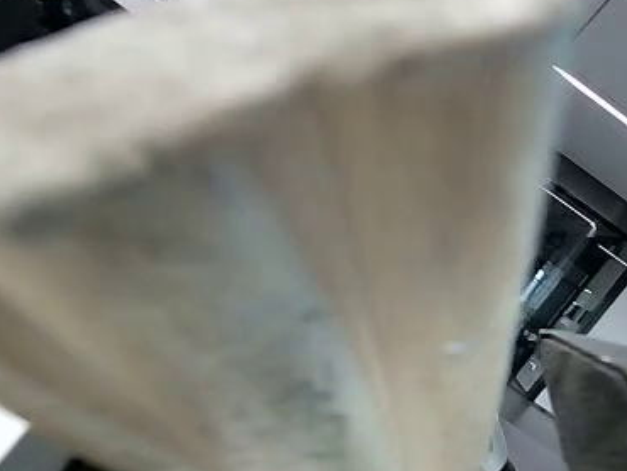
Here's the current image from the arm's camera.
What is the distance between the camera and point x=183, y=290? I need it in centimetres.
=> 4.3 centimetres
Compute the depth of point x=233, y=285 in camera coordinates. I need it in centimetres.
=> 4.3 centimetres
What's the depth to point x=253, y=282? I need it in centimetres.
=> 4.3 centimetres
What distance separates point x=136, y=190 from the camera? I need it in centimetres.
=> 3.9 centimetres
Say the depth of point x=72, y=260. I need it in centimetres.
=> 4.1 centimetres
